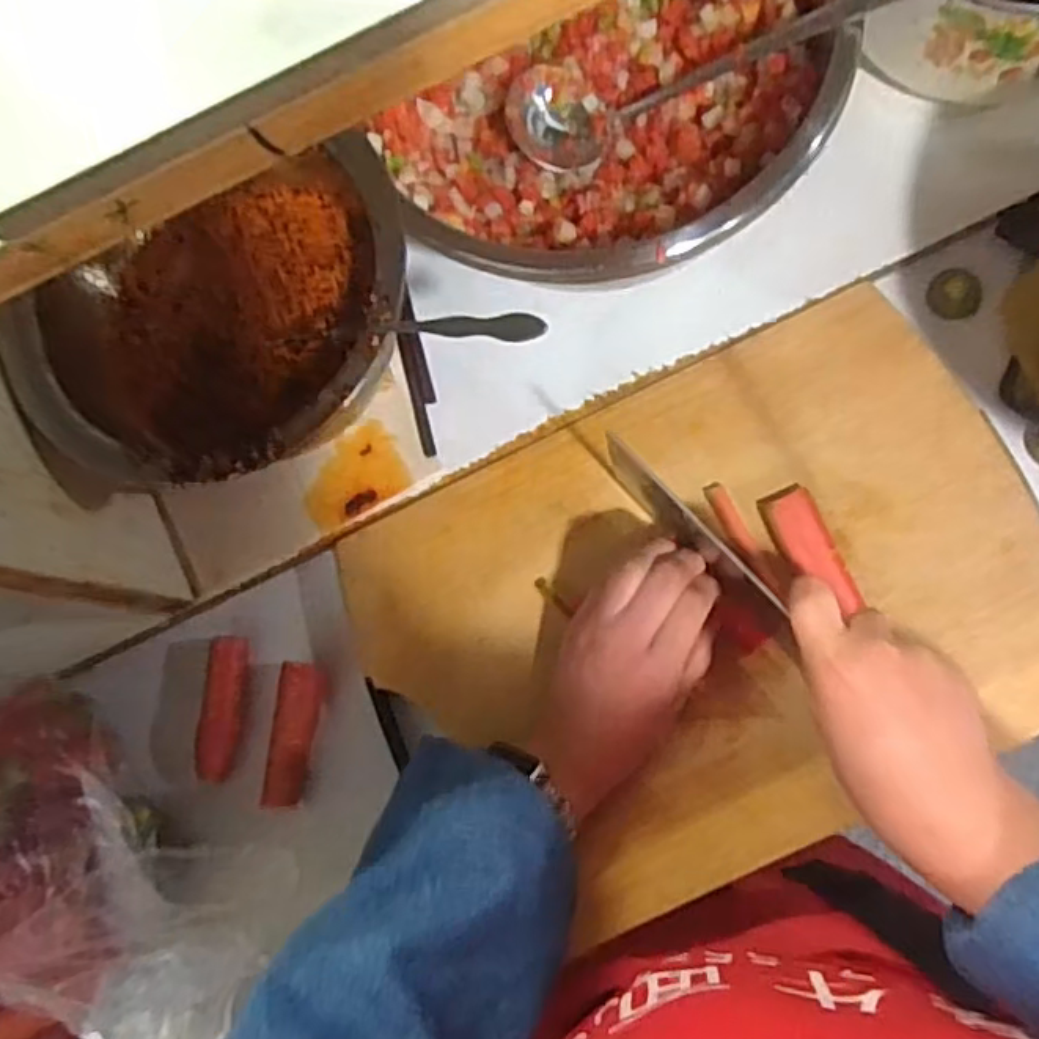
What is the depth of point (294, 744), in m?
0.519
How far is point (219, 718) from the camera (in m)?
0.530
